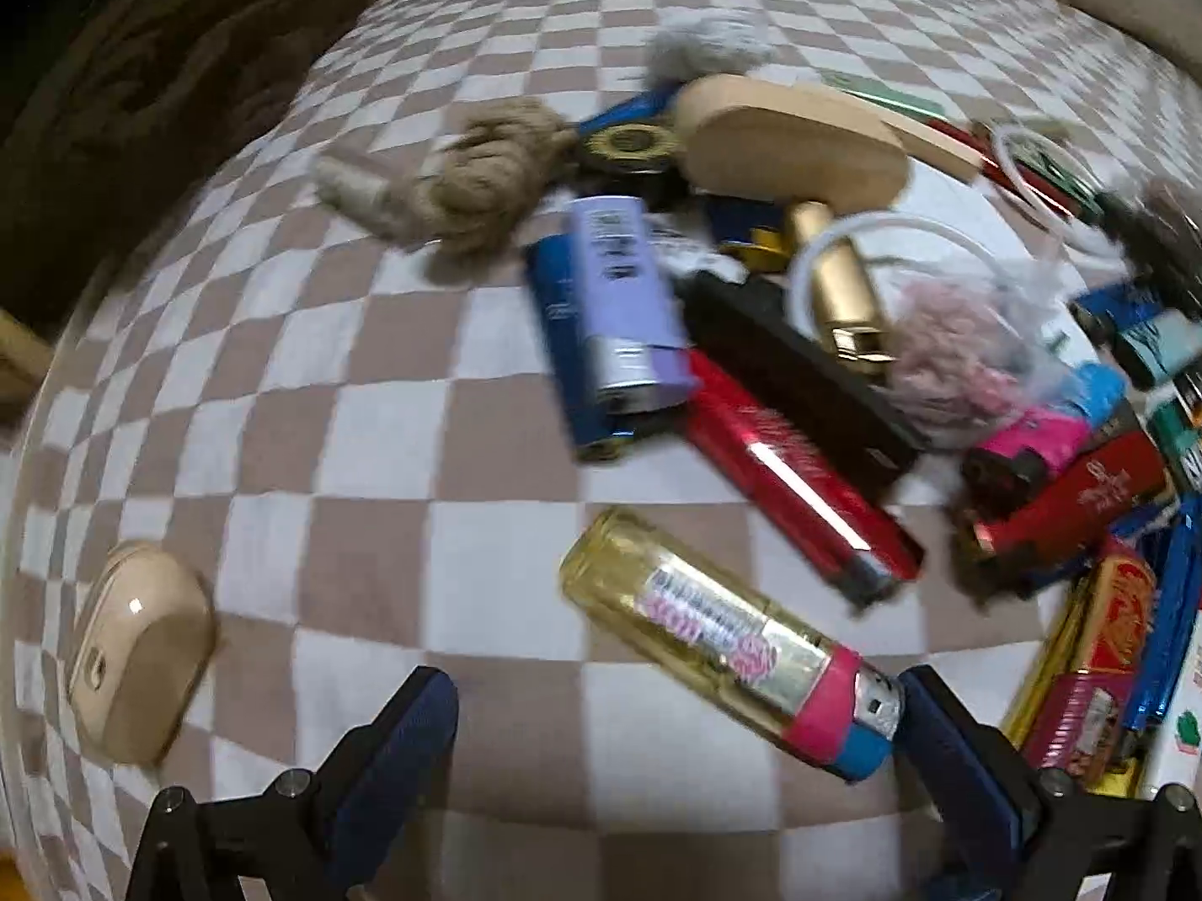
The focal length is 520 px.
<question>I need the actual distance from the lilac lighter located at x=624, y=301 to the red lighter located at x=793, y=477, not the on-screen one. [inches]</question>
<answer>2.3 inches</answer>
<question>open gripper how much for the yellow lighter located at x=725, y=621 (inches)?</question>
<answer>1.0 inches</answer>
<question>What's the as-the-crow-flies distance from the brown-and-white checkered cloth located at x=380, y=418 to the yellow lighter located at x=725, y=621 (inches)?</question>
<answer>4.2 inches</answer>
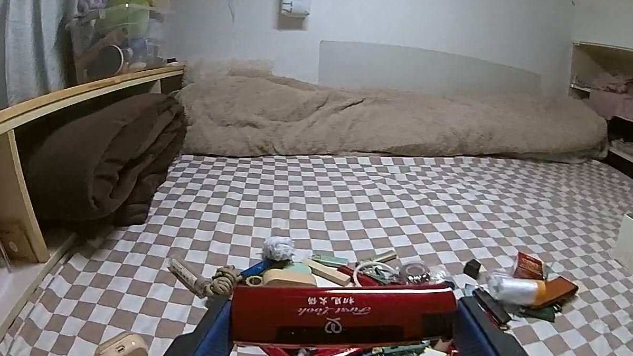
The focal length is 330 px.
<question>I need the actual distance from the beige duvet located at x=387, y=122 to the cream earbud case located at x=119, y=353, not the on-screen one. [inches]</question>
<answer>41.5 inches</answer>
<question>open gripper how much for the long red lighter (inches)?</question>
<answer>0.7 inches</answer>
<question>What's the as-the-crow-flies distance from the brown folded blanket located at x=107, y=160 to the long red lighter located at x=342, y=314 (inches)?</question>
<answer>22.7 inches</answer>
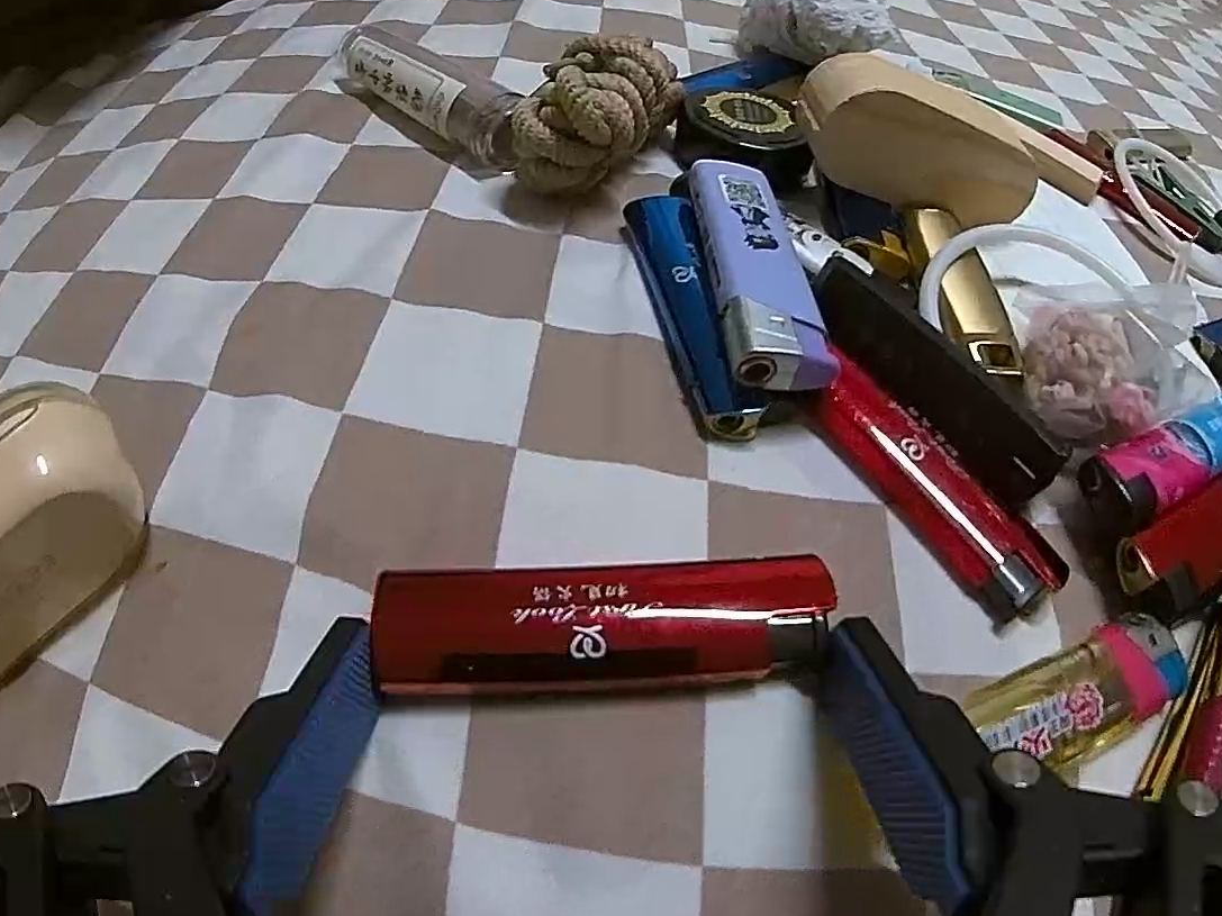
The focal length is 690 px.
<question>I need the actual distance from the beige earbud case located at x=3, y=510 to the long red lighter located at x=605, y=625, not the on-screen one. [inches]</question>
<answer>4.3 inches</answer>
